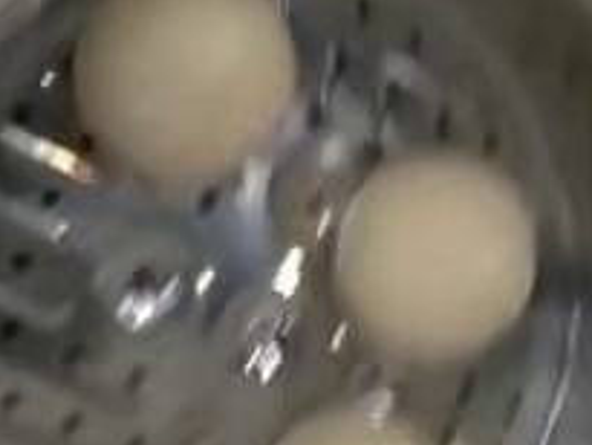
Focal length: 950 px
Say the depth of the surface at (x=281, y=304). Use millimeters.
361 mm
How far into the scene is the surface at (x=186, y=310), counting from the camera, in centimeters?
34 cm
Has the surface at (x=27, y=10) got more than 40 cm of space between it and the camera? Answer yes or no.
No
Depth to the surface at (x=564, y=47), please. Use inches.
14 in
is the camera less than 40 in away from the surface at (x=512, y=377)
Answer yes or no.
Yes
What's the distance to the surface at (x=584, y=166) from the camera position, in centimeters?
39 cm
